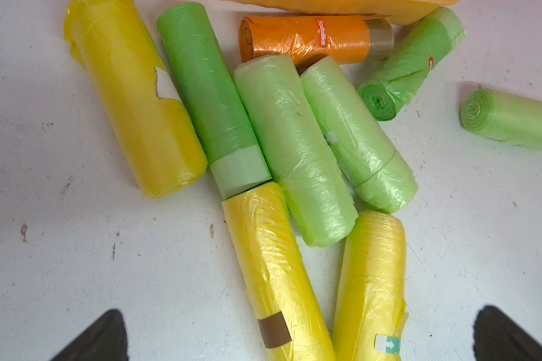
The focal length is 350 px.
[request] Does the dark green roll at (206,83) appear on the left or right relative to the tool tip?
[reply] Easy: left.
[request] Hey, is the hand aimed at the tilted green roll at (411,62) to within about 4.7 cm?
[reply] no
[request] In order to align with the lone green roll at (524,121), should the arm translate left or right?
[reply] It's right for the lone green roll at (524,121).
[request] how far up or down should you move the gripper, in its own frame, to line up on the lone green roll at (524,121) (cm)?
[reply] Move the gripper 7.5 cm down.
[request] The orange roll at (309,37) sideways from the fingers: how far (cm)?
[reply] From here, 1.2 cm right.
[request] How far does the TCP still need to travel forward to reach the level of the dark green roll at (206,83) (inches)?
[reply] That'd be 7.5 in.
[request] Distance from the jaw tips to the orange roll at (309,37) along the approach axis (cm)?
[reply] That'd be 24.8 cm.
